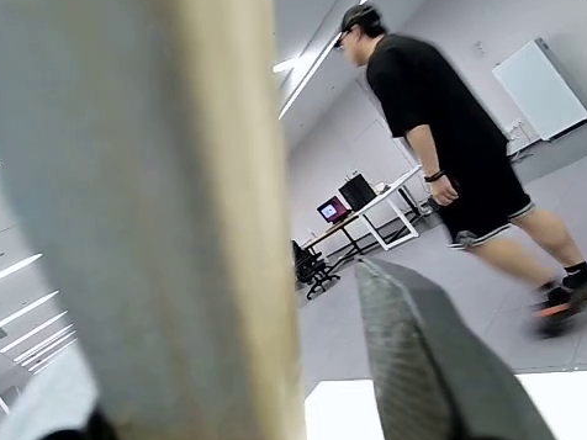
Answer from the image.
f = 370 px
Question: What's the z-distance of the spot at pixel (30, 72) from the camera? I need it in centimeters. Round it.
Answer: 4

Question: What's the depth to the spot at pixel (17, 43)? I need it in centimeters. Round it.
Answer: 4

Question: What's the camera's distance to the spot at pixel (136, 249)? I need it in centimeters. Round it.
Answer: 5

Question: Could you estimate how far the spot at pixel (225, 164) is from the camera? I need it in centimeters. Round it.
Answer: 5

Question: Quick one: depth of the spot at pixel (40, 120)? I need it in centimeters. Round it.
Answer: 4

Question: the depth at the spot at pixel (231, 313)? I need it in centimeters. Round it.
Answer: 5

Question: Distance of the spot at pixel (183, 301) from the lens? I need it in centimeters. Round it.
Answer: 5

